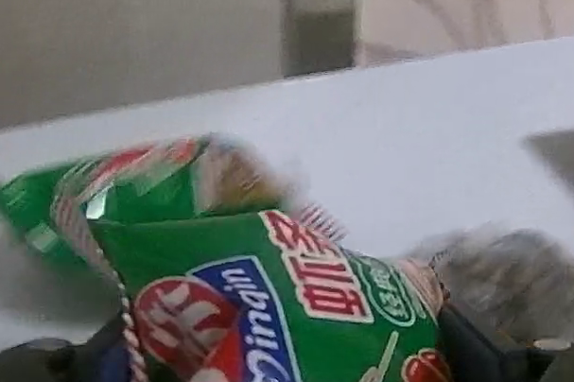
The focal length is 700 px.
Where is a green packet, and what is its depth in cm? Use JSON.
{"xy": [296, 352], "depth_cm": 10.3}
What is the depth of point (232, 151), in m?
0.25
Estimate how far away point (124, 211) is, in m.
0.24
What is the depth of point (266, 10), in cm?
53.7
